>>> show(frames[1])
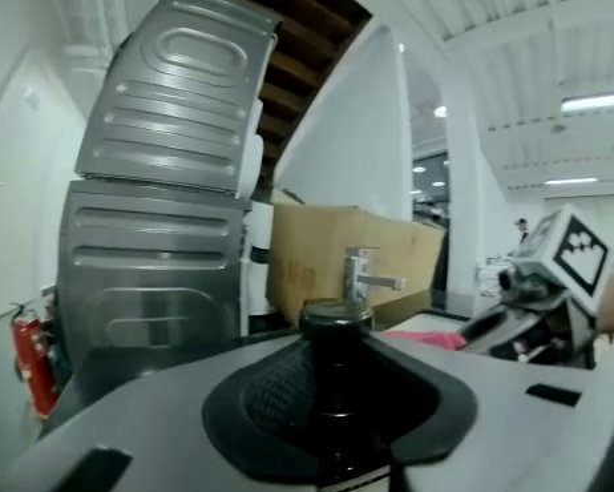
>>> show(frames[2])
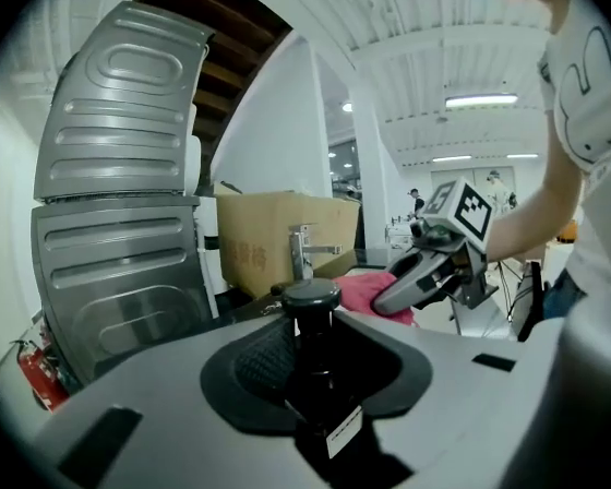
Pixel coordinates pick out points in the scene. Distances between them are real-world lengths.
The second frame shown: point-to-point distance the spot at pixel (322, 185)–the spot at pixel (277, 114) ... 82 cm
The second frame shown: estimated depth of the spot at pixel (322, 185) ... 106 cm
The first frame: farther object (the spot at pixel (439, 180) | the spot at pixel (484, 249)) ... the spot at pixel (439, 180)
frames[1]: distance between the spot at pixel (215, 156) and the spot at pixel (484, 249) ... 196 cm
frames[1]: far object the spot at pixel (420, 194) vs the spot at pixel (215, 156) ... the spot at pixel (420, 194)
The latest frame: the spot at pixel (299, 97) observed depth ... 102 cm
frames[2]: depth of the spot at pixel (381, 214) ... 163 cm
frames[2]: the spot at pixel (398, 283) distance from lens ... 17 cm
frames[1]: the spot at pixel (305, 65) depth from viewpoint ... 136 cm
